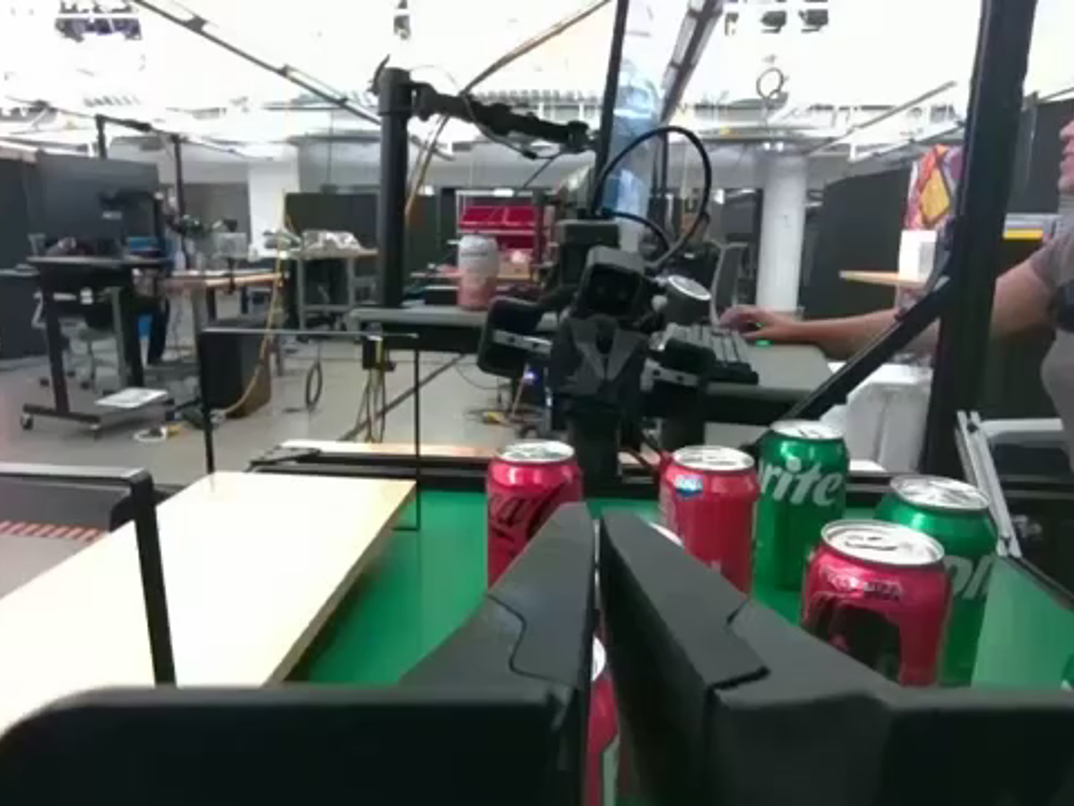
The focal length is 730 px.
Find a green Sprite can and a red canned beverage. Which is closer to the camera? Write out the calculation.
Green Sprite can: at (804, 448), depth ≈ 54.2 cm
Red canned beverage: at (710, 491), depth ≈ 45.8 cm
Compare the depths: 45.8 < 54.2
Closer to the camera: red canned beverage
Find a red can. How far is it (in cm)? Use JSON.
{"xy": [878, 583], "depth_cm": 32.4}
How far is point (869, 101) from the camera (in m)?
4.346
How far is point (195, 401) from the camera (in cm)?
439.0
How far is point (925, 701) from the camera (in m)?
0.035
